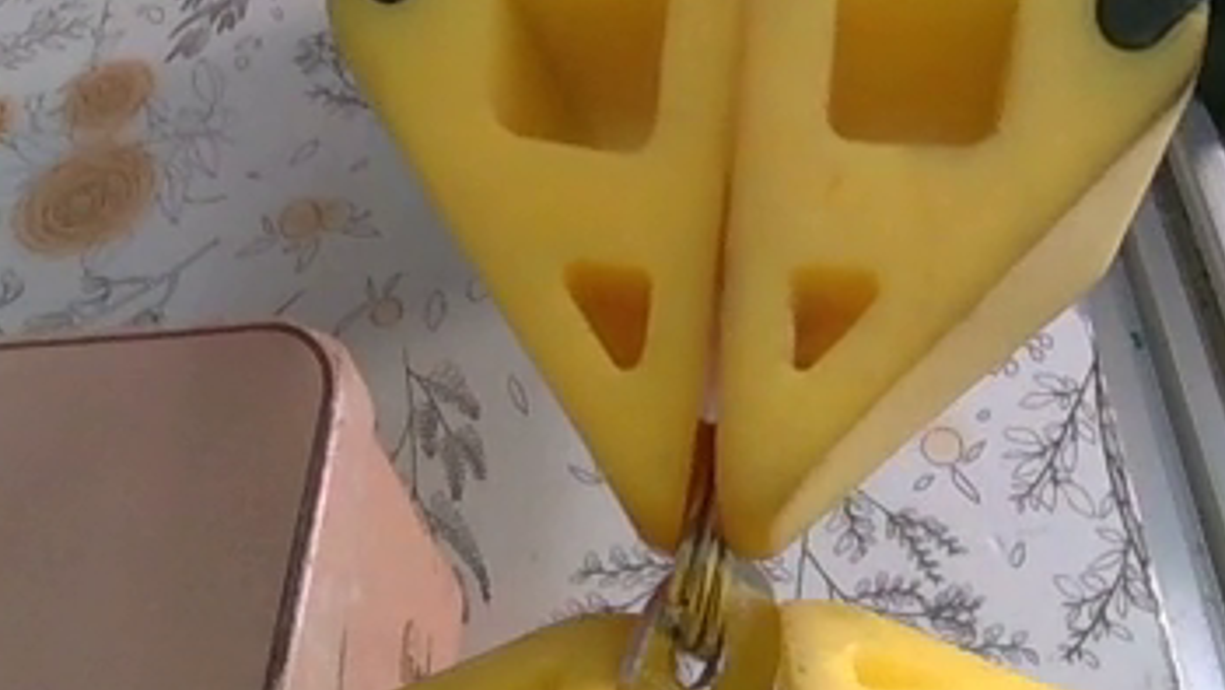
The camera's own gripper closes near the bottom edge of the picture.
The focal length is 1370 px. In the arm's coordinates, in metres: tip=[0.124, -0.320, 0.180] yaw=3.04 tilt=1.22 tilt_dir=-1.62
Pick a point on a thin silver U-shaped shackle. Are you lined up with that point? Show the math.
Thin silver U-shaped shackle: at (694, 579)
Where the gripper would land if it went straight down: (713, 680)
Offset right in the picture ≈ 0.001 m
Offset up in the picture ≈ -0.001 m
Picture right, in the arm's axes = (cos(yaw), sin(yaw)) = (cos(3.04), sin(3.04)) = (-0.995, 0.101)
Picture up, in the arm's axes = (-sin(yaw), cos(yaw)) = (-0.101, -0.995)
Move = offset right × picture right + offset up × picture up = 0.001 × (-0.995, 0.101) + (-0.001) × (-0.101, -0.995) = (-0.001, 0.001) m
Target = tip + move = (0.124, -0.320) + (-0.001, 0.001) = (0.123, -0.319) m
Distance to move = √((-0.001)² + 0.001²) = 0.001 m
Lined up (within 0.02 m)? 0.001 < 0.02, so yes
